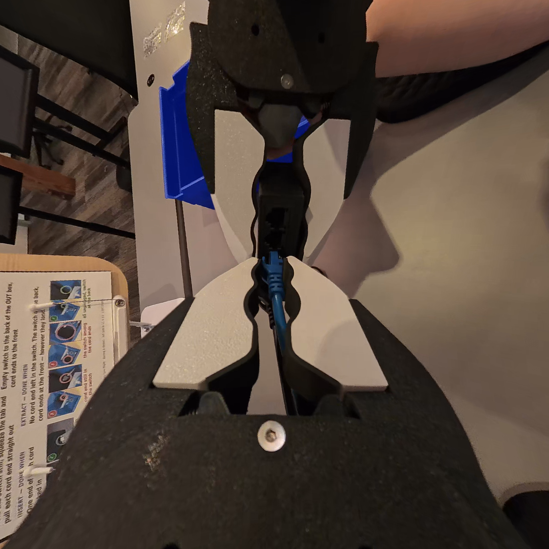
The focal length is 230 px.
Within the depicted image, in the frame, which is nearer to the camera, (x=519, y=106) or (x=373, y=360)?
(x=373, y=360)

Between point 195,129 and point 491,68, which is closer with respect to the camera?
point 195,129

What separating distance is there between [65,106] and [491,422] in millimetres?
4357

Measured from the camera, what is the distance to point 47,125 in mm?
660

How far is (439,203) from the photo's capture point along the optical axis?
0.894 feet

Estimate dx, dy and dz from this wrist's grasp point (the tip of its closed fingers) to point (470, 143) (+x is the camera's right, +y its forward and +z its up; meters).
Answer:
(0.224, 0.118, 0.142)

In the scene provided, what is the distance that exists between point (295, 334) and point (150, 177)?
2.106 ft

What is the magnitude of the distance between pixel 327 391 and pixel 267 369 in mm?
321

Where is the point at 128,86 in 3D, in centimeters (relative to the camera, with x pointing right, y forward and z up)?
(-56.0, 88.3, 72.1)

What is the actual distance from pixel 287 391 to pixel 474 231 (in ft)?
0.892

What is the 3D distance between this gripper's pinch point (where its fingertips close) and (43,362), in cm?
33.5

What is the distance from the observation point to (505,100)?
0.251 m

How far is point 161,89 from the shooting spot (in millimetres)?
395

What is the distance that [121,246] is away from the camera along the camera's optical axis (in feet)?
6.330

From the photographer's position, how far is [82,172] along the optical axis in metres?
2.404

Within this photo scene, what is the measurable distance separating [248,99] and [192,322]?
0.389 feet

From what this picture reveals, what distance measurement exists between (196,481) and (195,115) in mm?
140

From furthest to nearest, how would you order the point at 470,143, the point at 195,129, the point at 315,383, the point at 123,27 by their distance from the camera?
the point at 123,27 > the point at 470,143 > the point at 195,129 > the point at 315,383

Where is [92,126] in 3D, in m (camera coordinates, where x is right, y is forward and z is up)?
(-1.590, 2.010, 1.293)

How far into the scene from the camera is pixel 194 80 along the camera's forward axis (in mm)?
110

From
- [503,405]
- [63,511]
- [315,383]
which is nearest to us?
[63,511]

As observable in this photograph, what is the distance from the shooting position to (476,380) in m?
0.242

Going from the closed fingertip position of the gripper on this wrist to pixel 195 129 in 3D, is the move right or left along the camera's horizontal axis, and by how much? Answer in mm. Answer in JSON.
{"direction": "left", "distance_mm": 39}

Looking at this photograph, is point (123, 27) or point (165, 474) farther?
point (123, 27)

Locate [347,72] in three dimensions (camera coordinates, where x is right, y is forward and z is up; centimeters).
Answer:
(3.5, 11.1, 9.7)

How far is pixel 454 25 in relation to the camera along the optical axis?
18.1 centimetres

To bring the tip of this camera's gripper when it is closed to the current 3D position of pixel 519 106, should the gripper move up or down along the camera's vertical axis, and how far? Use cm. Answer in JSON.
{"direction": "up", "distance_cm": 17.0}
